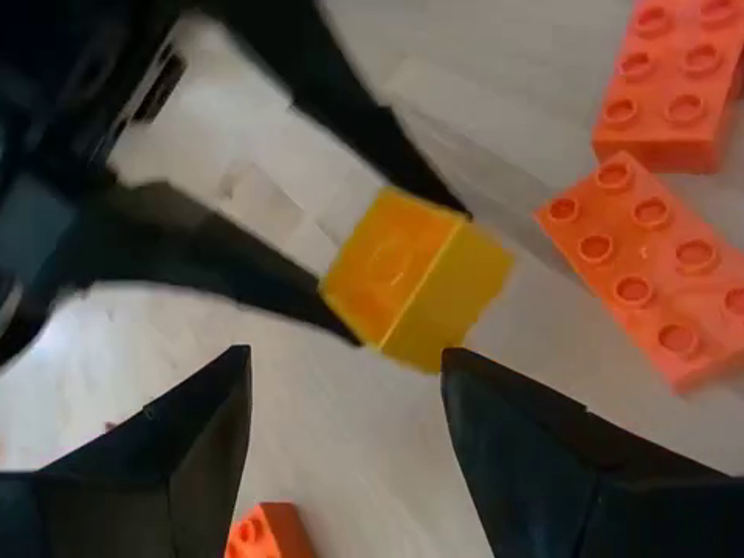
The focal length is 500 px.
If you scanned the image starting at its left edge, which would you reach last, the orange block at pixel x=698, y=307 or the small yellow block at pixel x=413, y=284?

The orange block

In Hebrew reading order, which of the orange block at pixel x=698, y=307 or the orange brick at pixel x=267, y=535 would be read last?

The orange brick

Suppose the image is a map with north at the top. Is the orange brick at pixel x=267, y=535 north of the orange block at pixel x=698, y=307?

No

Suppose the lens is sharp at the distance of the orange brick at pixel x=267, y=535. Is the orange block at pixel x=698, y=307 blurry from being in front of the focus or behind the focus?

In front of the focus

